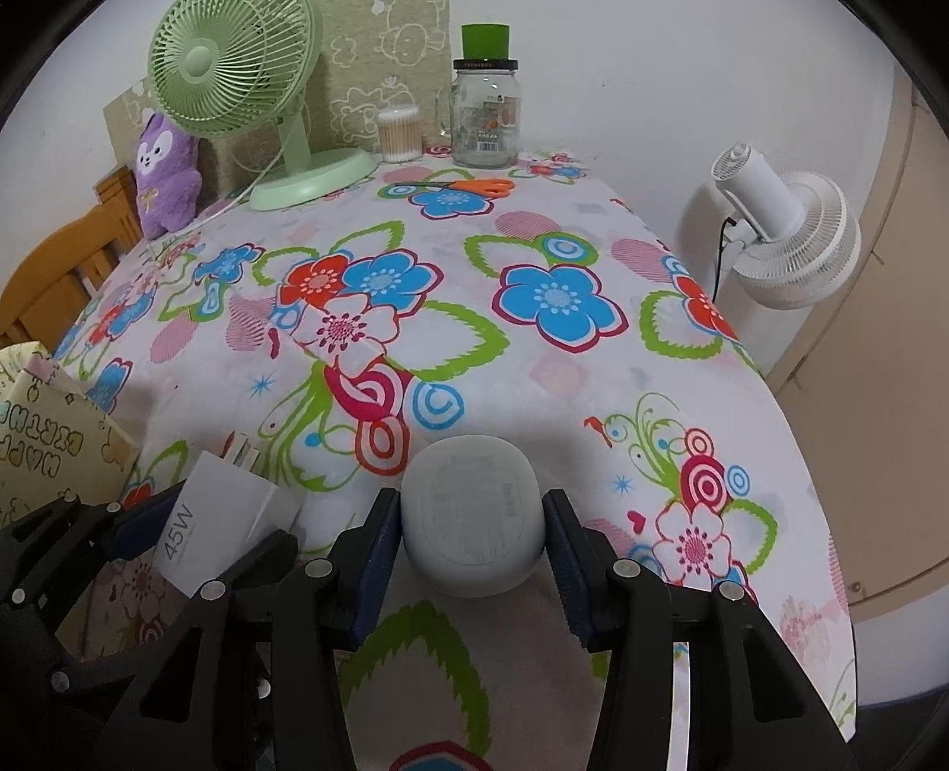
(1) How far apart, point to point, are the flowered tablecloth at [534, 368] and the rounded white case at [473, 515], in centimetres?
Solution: About 9.6 centimetres
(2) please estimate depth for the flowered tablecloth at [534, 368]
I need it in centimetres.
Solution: About 17.9 centimetres
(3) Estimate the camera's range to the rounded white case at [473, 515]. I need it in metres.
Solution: About 0.104 metres
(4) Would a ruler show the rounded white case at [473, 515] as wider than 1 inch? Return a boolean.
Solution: True
